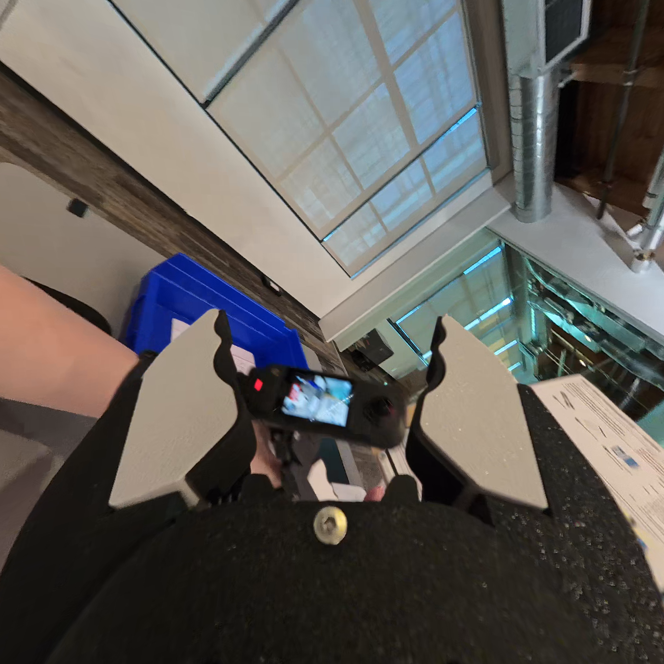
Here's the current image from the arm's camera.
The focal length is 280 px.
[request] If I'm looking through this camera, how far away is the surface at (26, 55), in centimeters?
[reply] 166.8 cm
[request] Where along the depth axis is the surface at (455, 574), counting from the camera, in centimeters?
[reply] 4.3 cm
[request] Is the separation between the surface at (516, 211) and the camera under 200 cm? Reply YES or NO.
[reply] NO
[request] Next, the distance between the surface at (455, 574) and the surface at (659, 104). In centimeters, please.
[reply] 371.4 cm
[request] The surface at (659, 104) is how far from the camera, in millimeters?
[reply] 2139 mm
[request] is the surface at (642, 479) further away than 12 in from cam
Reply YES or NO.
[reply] YES
